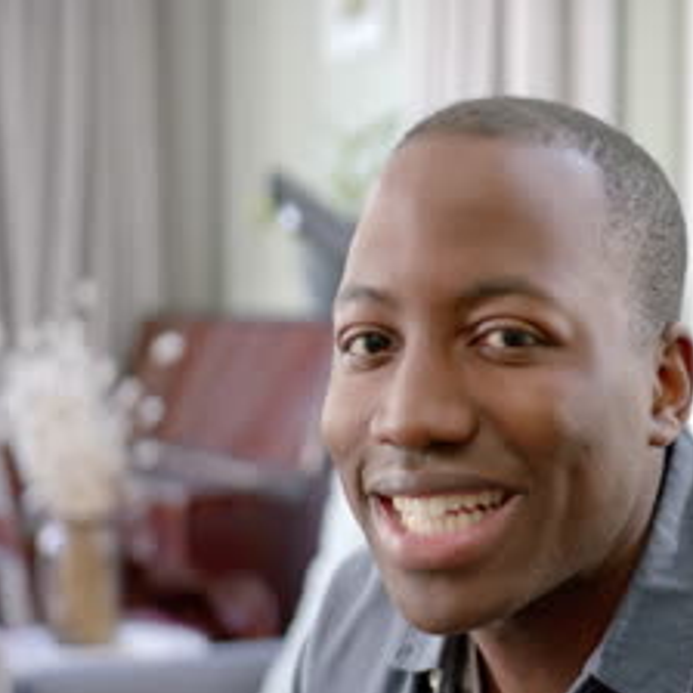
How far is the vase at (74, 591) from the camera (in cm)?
300.4
